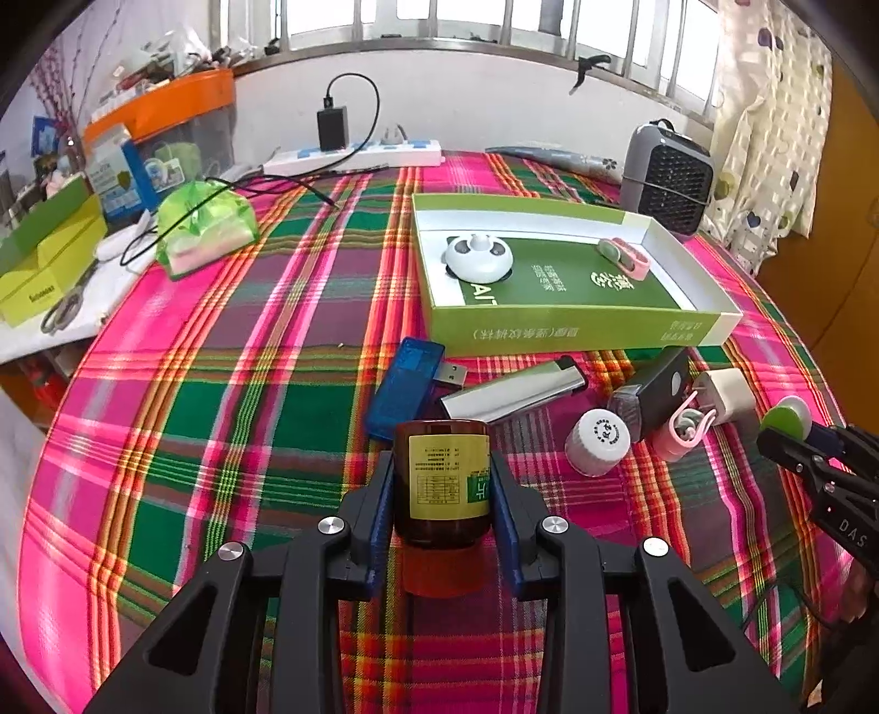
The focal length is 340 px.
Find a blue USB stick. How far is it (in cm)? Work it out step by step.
Position in the image: (404, 390)
Edge pixels: (383, 378), (426, 400)
Size in pixels = sqrt((426 - 383)^2 + (400 - 378)^2) = 48 px
True size ≈ 2.2 cm
Distance = focal length * true size / size in pixels = 340 * 2.2 / 48 = 15.6 cm
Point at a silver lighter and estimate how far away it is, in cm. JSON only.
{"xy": [495, 400], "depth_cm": 15.2}
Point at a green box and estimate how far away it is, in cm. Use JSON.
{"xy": [682, 313], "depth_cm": 16.8}
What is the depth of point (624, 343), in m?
0.185
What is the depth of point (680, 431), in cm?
14.3
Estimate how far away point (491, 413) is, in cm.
14.8
